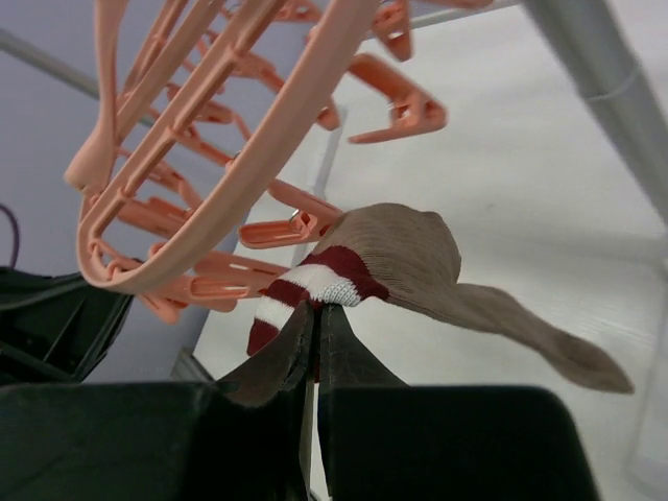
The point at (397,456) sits 3 cm from the camera.
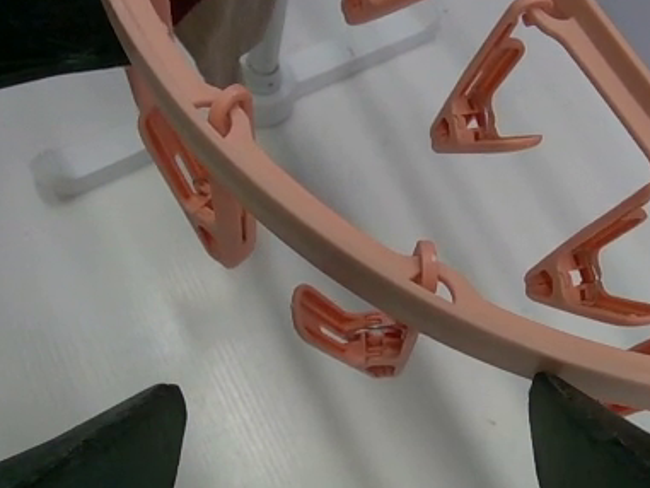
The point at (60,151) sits 52 cm from the camera.
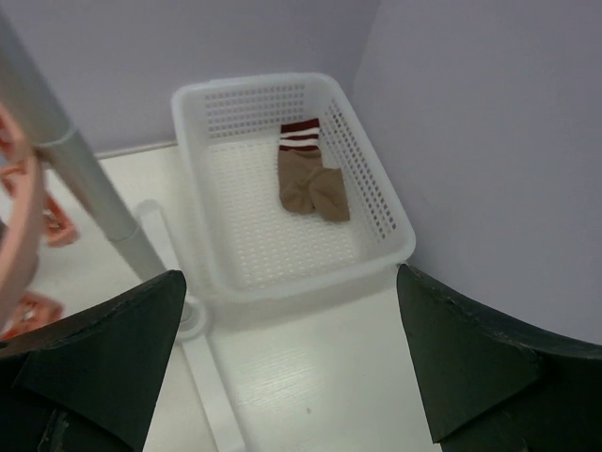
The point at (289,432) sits 44 cm from the camera.
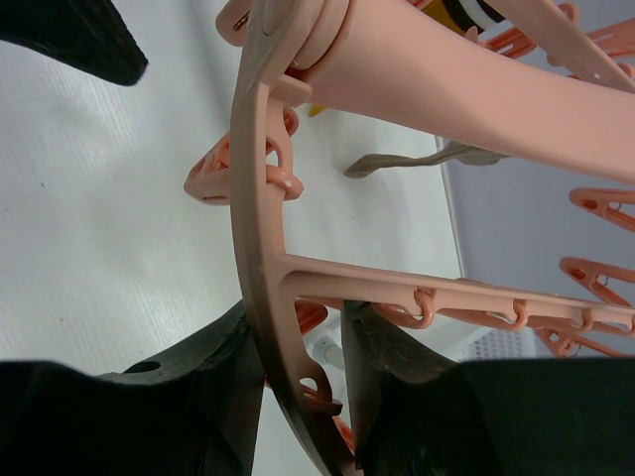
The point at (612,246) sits 49 cm from the camera.
